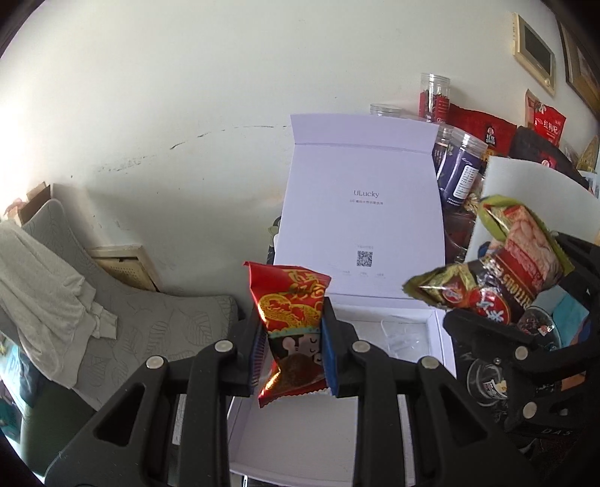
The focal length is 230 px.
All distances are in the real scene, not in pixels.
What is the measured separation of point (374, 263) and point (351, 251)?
32 millimetres

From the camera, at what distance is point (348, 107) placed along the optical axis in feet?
1.229

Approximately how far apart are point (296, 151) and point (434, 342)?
339 millimetres

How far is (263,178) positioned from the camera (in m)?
0.477

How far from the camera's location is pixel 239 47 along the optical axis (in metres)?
0.301

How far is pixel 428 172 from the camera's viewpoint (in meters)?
0.293

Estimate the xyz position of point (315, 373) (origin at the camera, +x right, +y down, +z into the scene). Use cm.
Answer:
(1.1, 6.4, 9.7)

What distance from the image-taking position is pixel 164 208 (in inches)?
20.81

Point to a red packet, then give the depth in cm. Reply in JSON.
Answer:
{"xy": [291, 322], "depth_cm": 9.6}

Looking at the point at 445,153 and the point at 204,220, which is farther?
the point at 204,220

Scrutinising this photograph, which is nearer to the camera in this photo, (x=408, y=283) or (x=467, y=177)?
(x=408, y=283)

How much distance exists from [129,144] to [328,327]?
1.910 feet

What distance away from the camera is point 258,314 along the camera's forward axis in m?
0.099

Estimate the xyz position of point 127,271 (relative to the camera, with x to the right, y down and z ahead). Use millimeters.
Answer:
(-589, 110, 662)

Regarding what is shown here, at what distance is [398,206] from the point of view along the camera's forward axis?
285 millimetres

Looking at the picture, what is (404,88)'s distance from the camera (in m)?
0.334

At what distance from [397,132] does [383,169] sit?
0.064 m

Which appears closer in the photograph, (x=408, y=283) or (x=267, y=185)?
(x=408, y=283)
